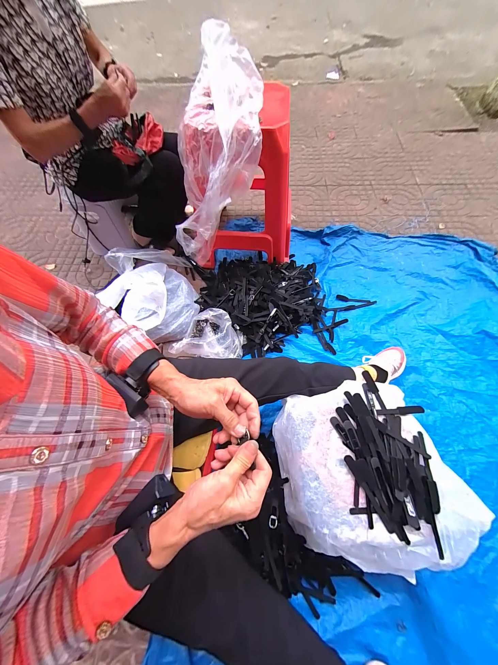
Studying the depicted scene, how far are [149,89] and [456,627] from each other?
326.8 centimetres

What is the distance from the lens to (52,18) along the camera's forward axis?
0.59 meters

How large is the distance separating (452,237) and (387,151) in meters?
0.80

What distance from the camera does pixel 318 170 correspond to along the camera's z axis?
140.8 cm

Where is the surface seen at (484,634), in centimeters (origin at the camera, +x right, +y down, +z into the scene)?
(57.2, 73.2, 54.9)

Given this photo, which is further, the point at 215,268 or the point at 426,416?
the point at 215,268

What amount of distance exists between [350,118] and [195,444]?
7.779 ft

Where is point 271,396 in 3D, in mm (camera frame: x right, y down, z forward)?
(54, 150, 534)

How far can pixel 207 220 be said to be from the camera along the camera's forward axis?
0.77m

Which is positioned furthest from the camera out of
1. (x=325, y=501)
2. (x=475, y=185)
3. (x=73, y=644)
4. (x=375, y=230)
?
(x=475, y=185)

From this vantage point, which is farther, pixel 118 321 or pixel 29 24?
pixel 29 24

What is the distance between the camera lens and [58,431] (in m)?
0.19

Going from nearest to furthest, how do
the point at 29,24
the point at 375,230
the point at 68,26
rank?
1. the point at 29,24
2. the point at 68,26
3. the point at 375,230

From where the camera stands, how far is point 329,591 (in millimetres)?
572

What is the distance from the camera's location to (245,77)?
0.63 m

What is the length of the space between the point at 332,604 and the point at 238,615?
0.39 m

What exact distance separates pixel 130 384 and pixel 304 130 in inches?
78.34

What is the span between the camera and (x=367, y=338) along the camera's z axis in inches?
34.33

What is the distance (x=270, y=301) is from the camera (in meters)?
0.82

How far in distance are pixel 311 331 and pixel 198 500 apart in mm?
746

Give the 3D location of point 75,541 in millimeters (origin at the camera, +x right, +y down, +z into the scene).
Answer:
(-201, 242, 262)

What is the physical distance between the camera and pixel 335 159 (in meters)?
1.45

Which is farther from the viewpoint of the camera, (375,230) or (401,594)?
(375,230)
